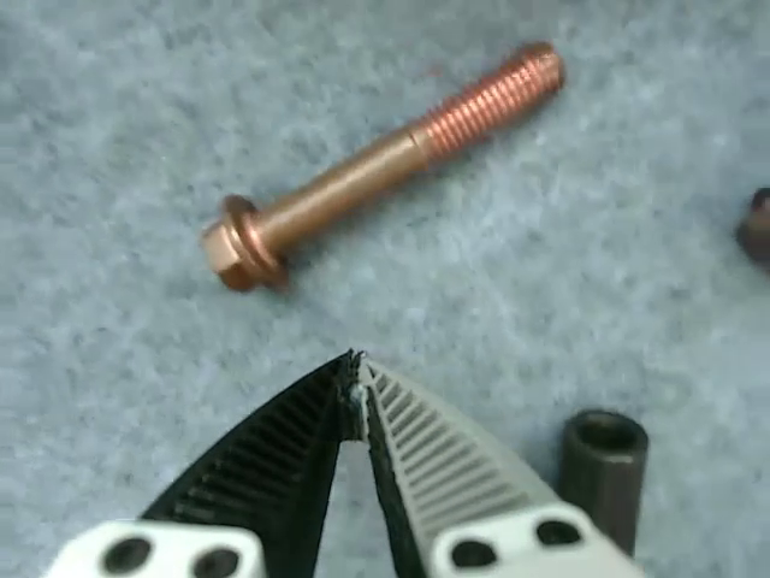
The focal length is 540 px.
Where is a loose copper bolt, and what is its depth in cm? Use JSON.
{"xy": [374, 169], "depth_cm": 10.6}
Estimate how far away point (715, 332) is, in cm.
12.2
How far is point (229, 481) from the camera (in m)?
0.09
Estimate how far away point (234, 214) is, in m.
0.11
